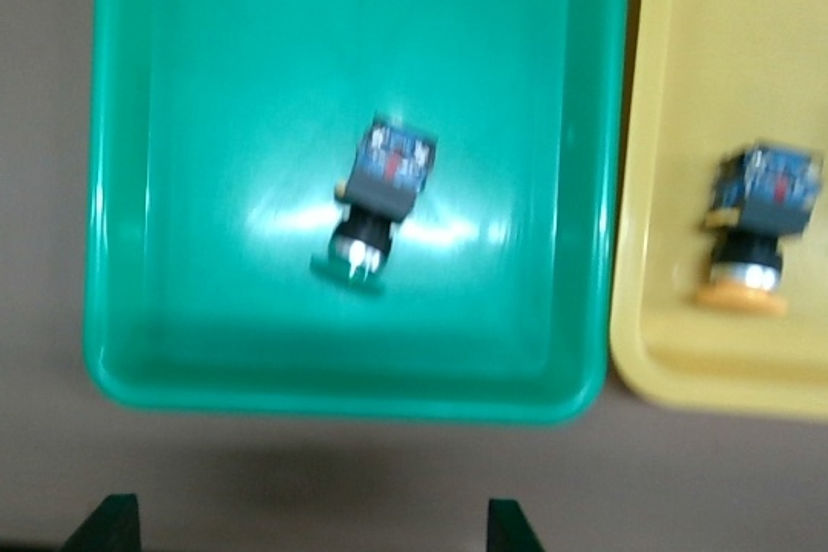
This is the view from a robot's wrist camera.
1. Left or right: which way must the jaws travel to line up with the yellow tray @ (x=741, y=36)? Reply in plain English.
That's right.
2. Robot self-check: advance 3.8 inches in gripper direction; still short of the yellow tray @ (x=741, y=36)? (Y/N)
Y.
